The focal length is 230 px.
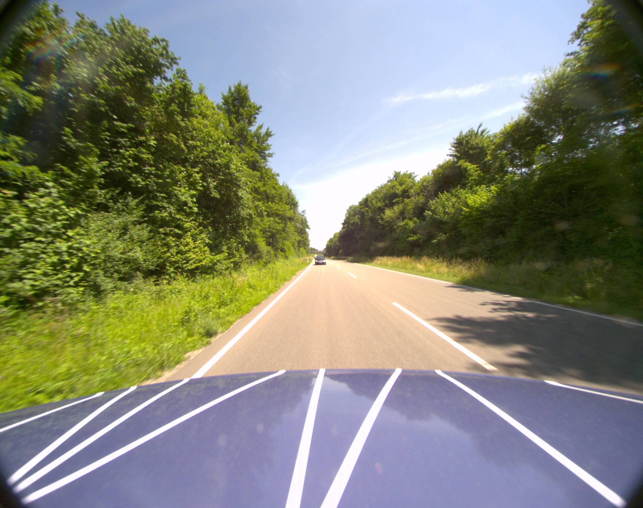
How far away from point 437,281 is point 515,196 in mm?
6927

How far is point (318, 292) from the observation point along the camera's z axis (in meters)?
10.0

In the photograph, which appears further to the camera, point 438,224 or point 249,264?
point 438,224

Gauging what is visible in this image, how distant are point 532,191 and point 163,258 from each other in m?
18.6

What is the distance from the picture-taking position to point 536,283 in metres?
8.14

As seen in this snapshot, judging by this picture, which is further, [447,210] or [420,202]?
[420,202]

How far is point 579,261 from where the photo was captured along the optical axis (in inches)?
393

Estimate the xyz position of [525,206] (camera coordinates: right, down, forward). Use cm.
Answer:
(1184, -289, 1318)

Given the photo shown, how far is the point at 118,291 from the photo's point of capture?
6975 millimetres

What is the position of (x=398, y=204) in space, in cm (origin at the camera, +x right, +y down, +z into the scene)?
(1208, -825, 3596)

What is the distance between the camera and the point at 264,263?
2112 centimetres

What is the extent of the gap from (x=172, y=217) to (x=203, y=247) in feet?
9.56

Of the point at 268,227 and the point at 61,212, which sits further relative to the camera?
the point at 268,227

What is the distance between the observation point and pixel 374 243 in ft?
150

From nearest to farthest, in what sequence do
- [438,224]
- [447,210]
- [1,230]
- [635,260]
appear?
[1,230]
[635,260]
[447,210]
[438,224]

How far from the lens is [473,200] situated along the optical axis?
17.6 m

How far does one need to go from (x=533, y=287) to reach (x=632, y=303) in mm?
2773

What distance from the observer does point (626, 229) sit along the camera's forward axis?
854 centimetres

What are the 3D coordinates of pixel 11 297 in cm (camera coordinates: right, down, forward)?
(-645, 84, 468)

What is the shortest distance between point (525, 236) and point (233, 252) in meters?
17.4

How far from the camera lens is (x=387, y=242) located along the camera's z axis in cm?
3729

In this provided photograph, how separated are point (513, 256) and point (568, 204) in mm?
3736

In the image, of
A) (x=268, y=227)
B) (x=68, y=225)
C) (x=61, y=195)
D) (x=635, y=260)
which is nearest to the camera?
(x=61, y=195)
